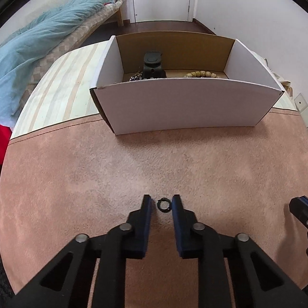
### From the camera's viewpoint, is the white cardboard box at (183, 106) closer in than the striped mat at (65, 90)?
Yep.

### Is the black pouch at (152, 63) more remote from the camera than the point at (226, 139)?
Nope.

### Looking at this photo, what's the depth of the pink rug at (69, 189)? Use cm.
Roughly 13.5 cm.

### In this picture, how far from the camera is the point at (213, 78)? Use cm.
9.2 cm or so.

